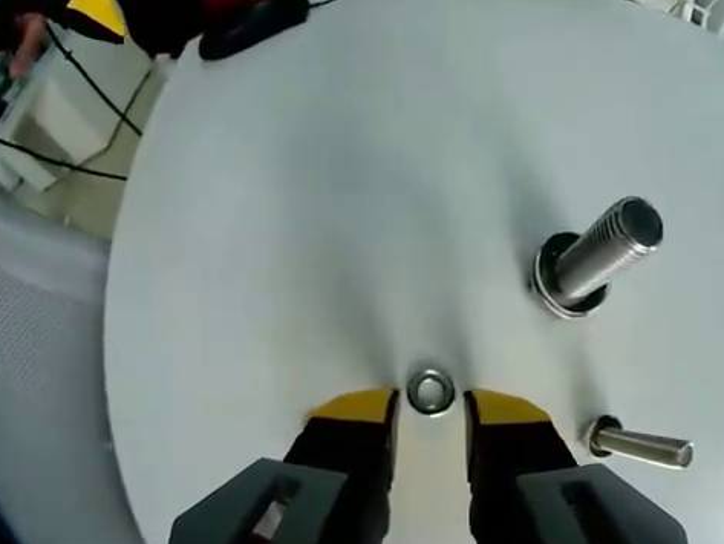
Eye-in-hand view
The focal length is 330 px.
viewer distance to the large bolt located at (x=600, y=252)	77 millimetres
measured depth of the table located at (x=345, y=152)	168 millimetres
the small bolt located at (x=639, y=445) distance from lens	68 millimetres
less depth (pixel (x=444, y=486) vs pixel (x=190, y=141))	Pixel (x=444, y=486)
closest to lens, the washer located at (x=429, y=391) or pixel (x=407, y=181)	The washer located at (x=429, y=391)
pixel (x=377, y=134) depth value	169 millimetres
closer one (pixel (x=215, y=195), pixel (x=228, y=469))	Pixel (x=228, y=469)
